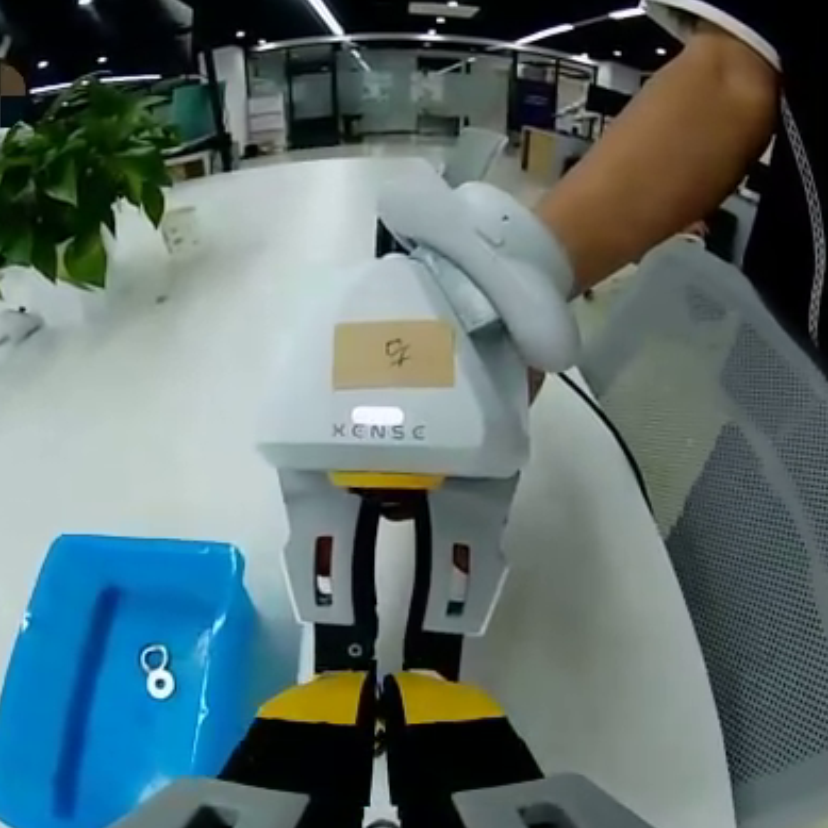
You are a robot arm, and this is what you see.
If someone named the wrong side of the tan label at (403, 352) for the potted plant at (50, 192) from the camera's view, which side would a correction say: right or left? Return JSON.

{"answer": "left"}

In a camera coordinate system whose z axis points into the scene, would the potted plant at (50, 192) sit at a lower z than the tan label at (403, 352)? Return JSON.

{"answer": "no"}

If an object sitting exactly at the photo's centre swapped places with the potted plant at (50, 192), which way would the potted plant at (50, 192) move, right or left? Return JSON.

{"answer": "right"}

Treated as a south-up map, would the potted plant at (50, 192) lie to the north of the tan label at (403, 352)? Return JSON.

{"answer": "no"}

